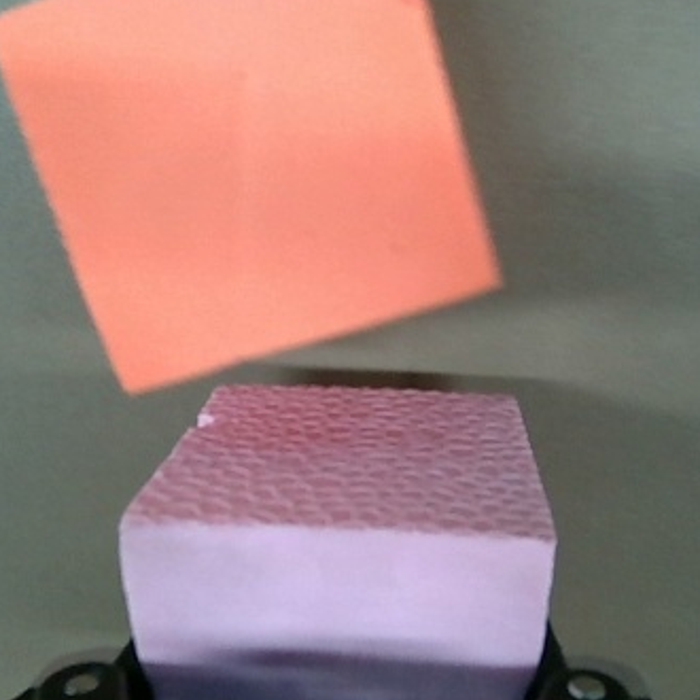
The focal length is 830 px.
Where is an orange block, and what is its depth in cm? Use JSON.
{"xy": [234, 102], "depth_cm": 11.8}
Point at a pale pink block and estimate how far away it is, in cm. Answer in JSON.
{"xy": [331, 544], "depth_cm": 11.3}
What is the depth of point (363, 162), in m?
0.120
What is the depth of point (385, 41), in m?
0.116
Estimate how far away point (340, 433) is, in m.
0.145
